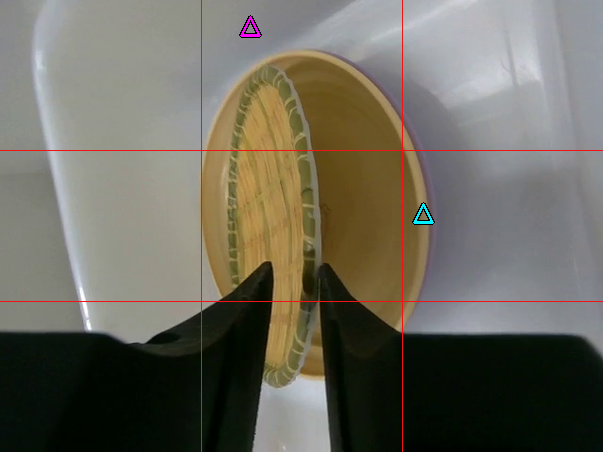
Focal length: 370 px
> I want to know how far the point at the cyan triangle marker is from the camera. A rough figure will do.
I'd estimate 17 centimetres.
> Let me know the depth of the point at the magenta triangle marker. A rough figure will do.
That's 23 centimetres.
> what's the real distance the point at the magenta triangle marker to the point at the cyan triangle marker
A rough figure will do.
Close to 16 centimetres.
